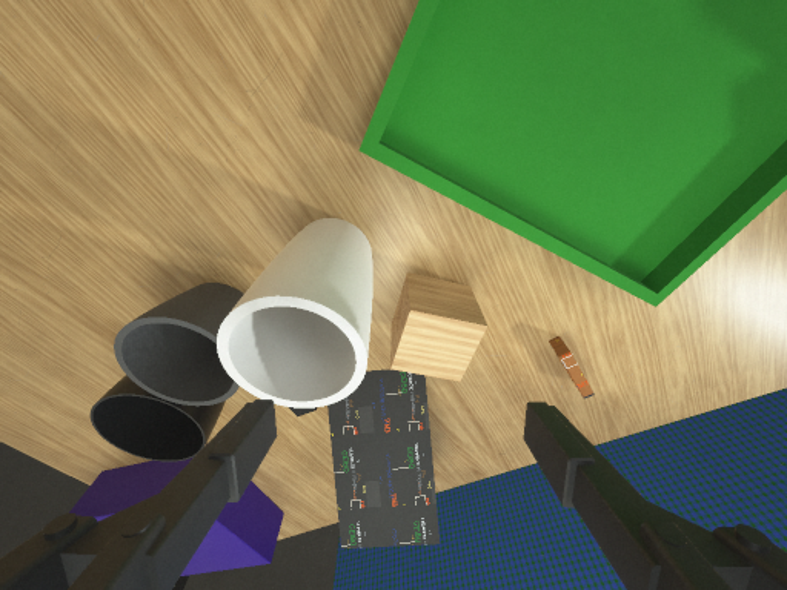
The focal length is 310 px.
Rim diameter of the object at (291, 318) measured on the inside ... 5 cm
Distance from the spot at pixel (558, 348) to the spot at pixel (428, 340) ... 12 cm
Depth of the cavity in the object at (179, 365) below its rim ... 5 cm
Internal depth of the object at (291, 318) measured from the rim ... 10 cm
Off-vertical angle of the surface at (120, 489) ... 0 deg
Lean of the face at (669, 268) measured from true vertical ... 2 deg
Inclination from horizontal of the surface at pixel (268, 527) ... 90 deg
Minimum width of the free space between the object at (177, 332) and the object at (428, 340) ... 9 cm
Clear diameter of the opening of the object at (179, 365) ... 6 cm
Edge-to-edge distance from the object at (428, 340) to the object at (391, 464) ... 4 cm
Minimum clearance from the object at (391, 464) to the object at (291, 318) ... 8 cm
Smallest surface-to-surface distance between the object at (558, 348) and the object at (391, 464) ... 10 cm
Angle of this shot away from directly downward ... 31 deg
